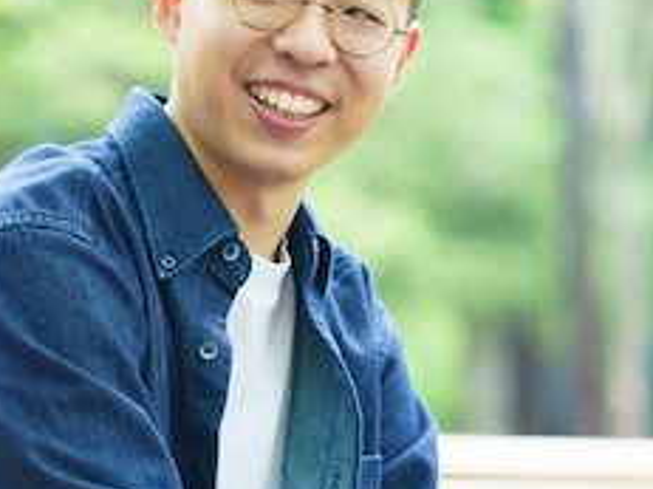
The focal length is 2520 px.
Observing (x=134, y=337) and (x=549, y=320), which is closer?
(x=134, y=337)

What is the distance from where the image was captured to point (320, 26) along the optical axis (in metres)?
3.17

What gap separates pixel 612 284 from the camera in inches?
912

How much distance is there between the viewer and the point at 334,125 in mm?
3205

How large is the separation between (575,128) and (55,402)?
13.7m

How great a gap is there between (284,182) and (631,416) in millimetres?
17552

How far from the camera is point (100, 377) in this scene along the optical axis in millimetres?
2796

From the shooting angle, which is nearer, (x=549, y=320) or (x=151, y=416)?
(x=151, y=416)

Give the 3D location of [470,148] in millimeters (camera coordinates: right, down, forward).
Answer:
(1264, -846, 22334)

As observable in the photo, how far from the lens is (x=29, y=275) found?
2.84 metres

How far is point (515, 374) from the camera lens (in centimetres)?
3251

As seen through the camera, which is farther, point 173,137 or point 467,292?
point 467,292

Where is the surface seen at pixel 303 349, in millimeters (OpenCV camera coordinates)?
(-29, 132, 3186)

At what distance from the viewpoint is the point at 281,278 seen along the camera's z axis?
324 cm

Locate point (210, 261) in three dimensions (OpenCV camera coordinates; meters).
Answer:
(-0.14, 0.02, 3.07)

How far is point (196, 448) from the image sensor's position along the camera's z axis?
3002mm

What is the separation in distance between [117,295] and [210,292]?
192mm

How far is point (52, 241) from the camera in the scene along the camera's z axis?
113 inches

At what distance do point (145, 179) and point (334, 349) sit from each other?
12.6 inches

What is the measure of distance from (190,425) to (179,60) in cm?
53

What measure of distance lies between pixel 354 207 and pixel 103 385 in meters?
18.1
